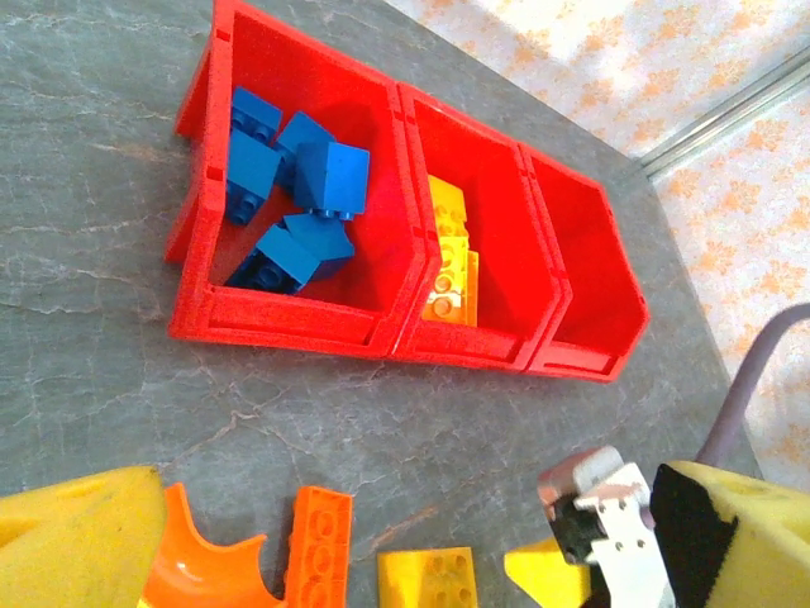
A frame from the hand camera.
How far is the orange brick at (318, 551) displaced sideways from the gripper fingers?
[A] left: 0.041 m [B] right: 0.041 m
A
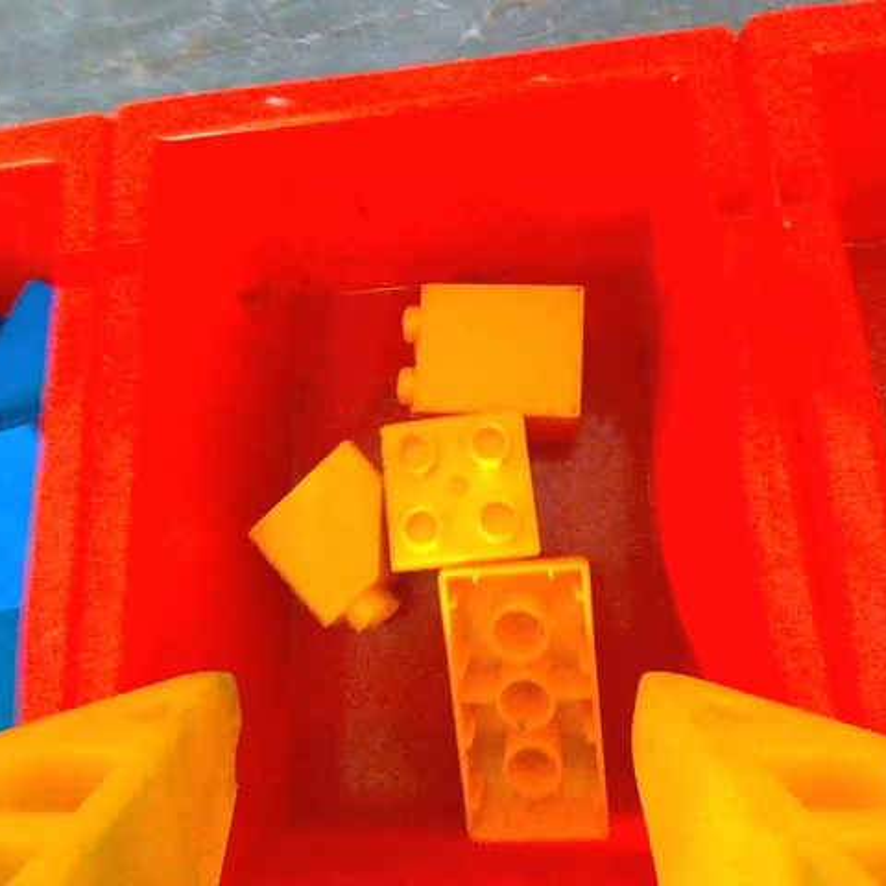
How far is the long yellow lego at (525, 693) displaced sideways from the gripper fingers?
right: 0.019 m
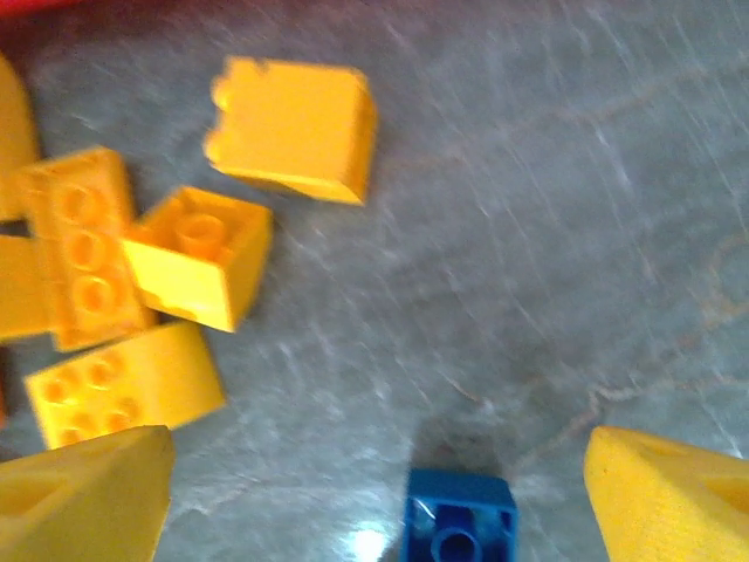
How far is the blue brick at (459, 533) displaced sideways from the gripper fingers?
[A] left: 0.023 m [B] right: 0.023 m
B
